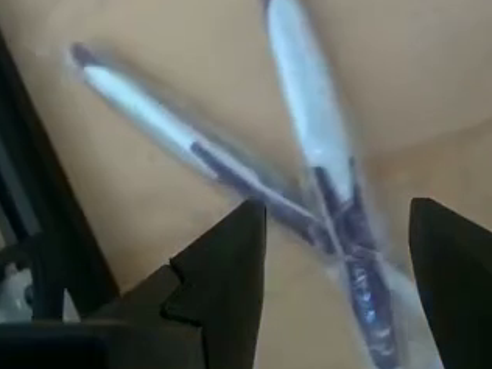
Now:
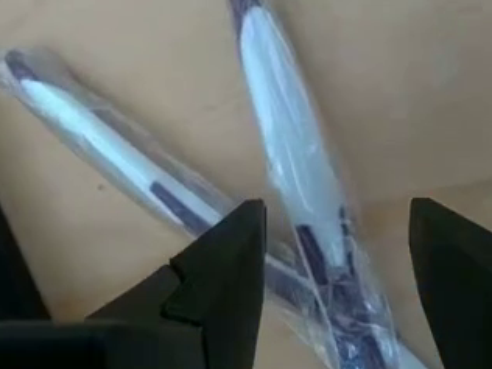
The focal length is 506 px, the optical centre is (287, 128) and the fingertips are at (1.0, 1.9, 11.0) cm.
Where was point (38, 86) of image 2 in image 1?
[97, 70]
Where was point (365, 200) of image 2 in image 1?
[374, 149]
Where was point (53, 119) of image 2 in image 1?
[110, 96]
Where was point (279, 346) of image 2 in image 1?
[301, 282]
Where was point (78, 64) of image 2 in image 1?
[131, 50]
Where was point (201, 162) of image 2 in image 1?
[238, 124]
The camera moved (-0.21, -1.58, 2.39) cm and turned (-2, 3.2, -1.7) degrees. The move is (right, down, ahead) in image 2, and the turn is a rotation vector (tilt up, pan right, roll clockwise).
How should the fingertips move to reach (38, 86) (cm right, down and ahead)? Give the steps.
Match in image 1: (97, 70)
Lens distortion: small
With the camera's turn undone = (97, 70) rotated by (2, -3.2, 1.7) degrees = (65, 44)
Disparity in y = 44 - 86 = -42 px
Pixels from centre = 44 - 128 = -84 px
Depth = (focal length * move down - pixels from centre * move ahead) / disparity = (506 * (-1.58) - (-84) * 2.39) / (-42) = (-799.48 - (-200.76)) / (-42) = -598.72 / (-42) = 14.3 cm
Right of the camera = (x - centre x) * depth / focal length = (38 - 287) * 14.3 / 506 = -7.0 cm
Down from the camera = (y - centre y) * depth / focal length = (86 - 128) * 14.3 / 506 = -1.2 cm
From the fingertips = (right, down, depth) - fingertips = (-7.0, -1.2, 14.3) - (1.0, 1.9, 11.0) = (-8.0, -3.1, 3.3) cm
Between the fingers? no
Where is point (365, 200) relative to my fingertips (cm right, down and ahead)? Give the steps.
Match in image 1: (374, 149)
Lens distortion: small
With the camera's turn undone = (374, 149) rotated by (2, -3.2, 1.7) degrees = (345, 133)
Disparity in y = 133 - 200 = -67 px
Pixels from centre = 133 - 128 = 5 px
Depth = (focal length * move down - pixels from centre * move ahead) / disparity = (506 * (-1.58) - 5 * 2.39) / (-67) = (-799.48 - 11.95) / (-67) = -811.43 / (-67) = 12.1 cm
Right of the camera = (x - centre x) * depth / focal length = (365 - 287) * 12.1 / 506 = 1.9 cm
Down from the camera = (y - centre y) * depth / focal length = (200 - 128) * 12.1 / 506 = 1.7 cm
From the fingertips = (right, down, depth) - fingertips = (1.9, 1.7, 12.1) - (1.0, 1.9, 11.0) = (0.9, -0.2, 1.1) cm
Between the fingers? maybe
